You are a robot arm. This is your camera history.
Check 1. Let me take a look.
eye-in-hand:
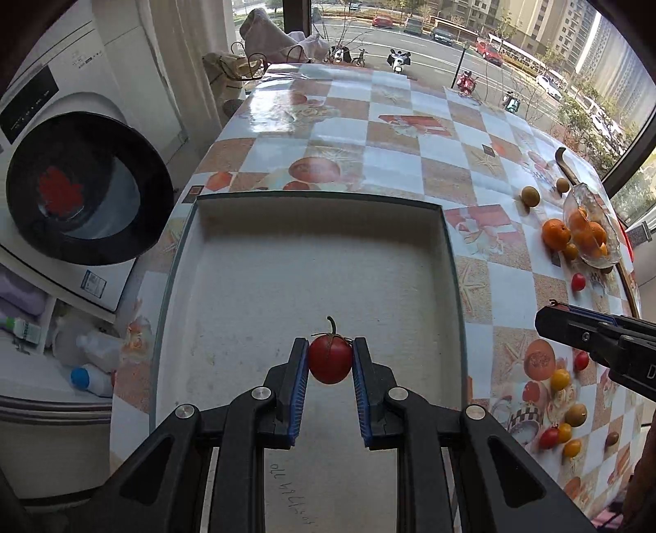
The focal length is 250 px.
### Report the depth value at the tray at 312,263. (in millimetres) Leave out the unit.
202

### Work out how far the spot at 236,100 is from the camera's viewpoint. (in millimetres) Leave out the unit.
746

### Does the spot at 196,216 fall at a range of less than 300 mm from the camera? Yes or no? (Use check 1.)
Yes.

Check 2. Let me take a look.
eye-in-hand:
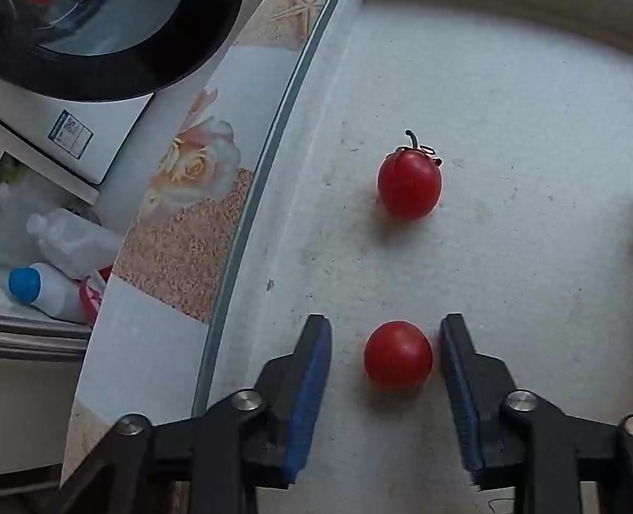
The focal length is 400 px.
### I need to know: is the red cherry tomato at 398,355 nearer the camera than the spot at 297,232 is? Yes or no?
Yes.

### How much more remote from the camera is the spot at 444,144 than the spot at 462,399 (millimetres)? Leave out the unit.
62

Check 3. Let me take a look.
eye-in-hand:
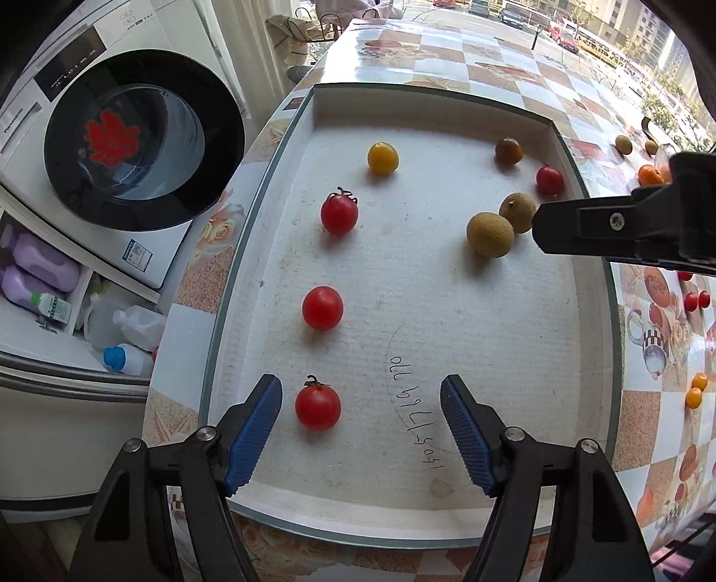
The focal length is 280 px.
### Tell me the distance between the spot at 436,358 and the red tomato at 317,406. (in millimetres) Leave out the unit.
64

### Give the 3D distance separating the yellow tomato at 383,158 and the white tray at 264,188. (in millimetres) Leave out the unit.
77

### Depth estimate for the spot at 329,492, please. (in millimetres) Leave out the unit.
120

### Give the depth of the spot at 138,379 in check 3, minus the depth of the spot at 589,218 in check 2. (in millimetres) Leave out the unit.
236

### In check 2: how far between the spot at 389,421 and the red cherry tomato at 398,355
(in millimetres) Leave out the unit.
31

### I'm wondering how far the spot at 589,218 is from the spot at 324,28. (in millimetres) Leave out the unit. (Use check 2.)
127

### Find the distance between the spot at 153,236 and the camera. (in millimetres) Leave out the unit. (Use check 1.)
524

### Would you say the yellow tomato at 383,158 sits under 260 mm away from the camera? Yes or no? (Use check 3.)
Yes.

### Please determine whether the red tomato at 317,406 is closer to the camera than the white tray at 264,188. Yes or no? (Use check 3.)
Yes.

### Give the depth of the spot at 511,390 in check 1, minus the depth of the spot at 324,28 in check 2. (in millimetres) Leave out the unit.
30

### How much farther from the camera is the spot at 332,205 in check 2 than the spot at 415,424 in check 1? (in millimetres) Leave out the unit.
82

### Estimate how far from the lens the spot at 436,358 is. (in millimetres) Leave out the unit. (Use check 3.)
137

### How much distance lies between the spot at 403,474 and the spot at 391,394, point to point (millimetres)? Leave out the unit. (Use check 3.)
44

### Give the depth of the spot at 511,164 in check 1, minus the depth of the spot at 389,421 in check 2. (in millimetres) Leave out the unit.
151

